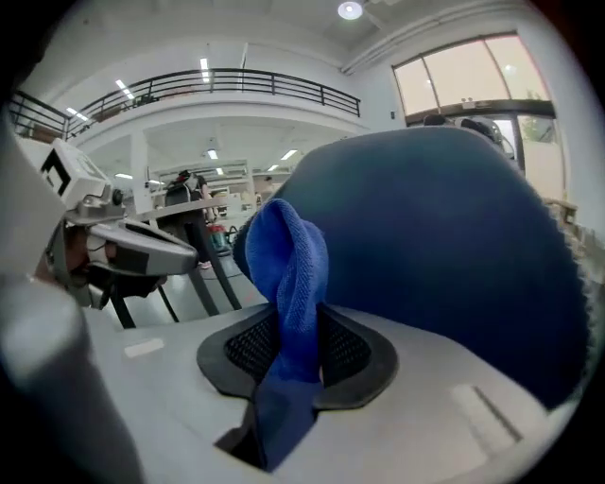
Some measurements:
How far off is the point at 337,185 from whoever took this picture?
6.5 inches
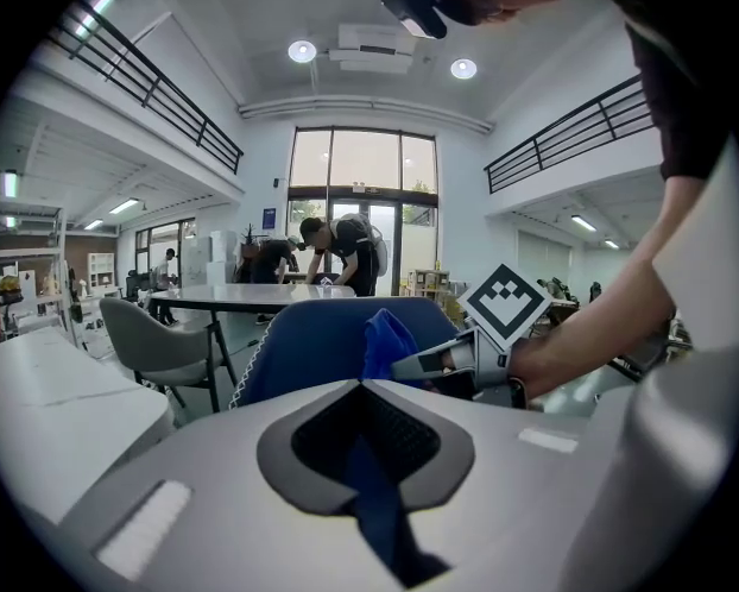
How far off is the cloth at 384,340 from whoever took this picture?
8.8 inches
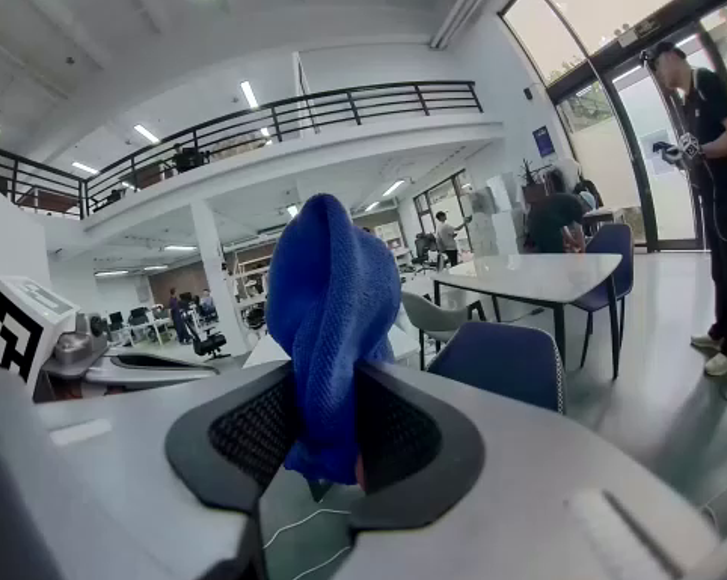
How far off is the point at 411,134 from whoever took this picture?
120.8 inches
